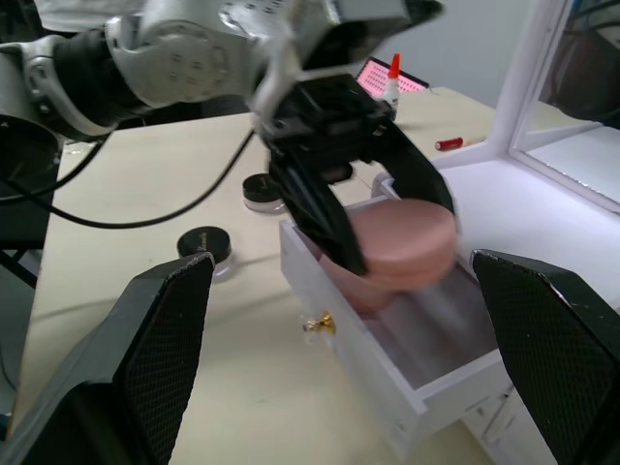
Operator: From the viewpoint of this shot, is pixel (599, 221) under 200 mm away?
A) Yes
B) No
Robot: B) No
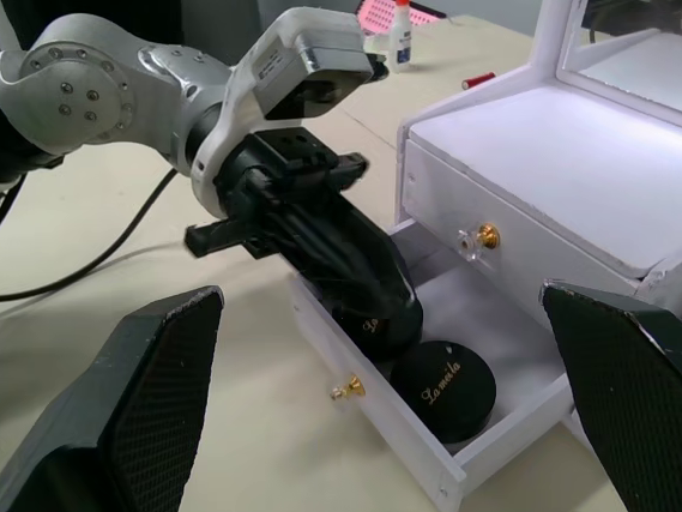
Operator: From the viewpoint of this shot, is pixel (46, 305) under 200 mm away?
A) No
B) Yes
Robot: A) No
